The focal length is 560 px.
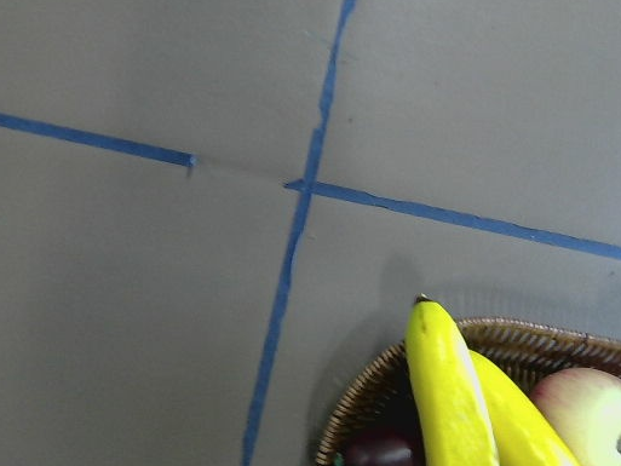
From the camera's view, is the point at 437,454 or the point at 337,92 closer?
the point at 437,454

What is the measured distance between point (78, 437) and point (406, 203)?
0.293 metres

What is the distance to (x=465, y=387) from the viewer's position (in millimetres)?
332

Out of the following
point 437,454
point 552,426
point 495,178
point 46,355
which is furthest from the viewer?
point 495,178

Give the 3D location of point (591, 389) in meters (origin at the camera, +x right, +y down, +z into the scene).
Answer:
(0.178, 0.099, 0.361)

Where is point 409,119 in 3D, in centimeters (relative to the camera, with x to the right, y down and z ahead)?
(7.6, -8.8, 43.1)

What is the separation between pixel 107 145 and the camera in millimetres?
413

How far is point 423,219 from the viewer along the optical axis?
0.426 meters

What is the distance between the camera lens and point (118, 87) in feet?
1.368

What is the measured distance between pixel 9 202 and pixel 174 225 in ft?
0.399

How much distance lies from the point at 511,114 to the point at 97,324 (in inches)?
13.81

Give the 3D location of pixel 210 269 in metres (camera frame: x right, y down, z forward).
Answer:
(-0.074, 0.027, 0.413)

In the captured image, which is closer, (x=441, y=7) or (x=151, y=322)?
(x=151, y=322)

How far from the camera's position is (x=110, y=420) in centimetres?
40.0

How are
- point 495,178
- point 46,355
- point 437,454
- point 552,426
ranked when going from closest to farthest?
point 437,454 → point 552,426 → point 46,355 → point 495,178

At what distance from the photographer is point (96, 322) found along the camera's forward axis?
0.404 metres

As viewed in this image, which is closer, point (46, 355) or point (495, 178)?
point (46, 355)

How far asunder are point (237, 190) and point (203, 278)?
0.231ft

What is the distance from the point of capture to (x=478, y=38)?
1.443 ft

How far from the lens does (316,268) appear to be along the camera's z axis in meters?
0.418

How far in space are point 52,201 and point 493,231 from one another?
330mm

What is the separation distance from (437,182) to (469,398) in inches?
6.61

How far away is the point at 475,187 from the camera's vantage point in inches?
16.98
